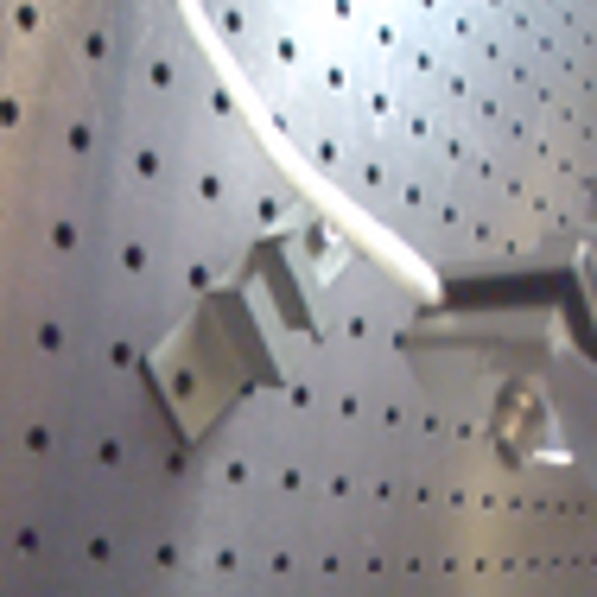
distance from camera to the spot at pixel 238,358?
Options: 0.13 meters | 0.23 meters
Answer:
0.23 meters
Estimate how far the spot at pixel 200,117 lies from the spot at pixel 22,263 in the physical scene.
Options: 0.07 meters | 0.11 meters
Answer:
0.07 meters
Check: the spot at pixel 22,263 nearer than 0.26 meters to camera?
Options: Yes | No
Answer:
Yes
Which one is closer to the lens, the spot at pixel 200,117 or the spot at pixel 454,161, in this image?
Options: the spot at pixel 200,117 | the spot at pixel 454,161
Answer:
the spot at pixel 200,117
Distance of the spot at pixel 314,104 from the lens?
Options: 0.26 meters | 0.16 meters | 0.43 meters | 0.71 meters
Answer:
0.26 meters
Length of the straight line joining the spot at pixel 238,358 and the spot at pixel 454,161?
Options: 0.66 meters | 0.14 meters | 1.43 meters | 0.30 meters
Answer:
0.14 meters
depth from camera for the spot at pixel 225,384
Options: 0.05 meters | 0.02 meters | 0.11 meters | 0.23 meters
Answer:
0.23 meters
Calculate the distance from the spot at pixel 352,485 to the spot at pixel 225,384.
Options: 0.07 meters | 0.05 meters | 0.10 meters | 0.15 meters
Answer:
0.07 meters
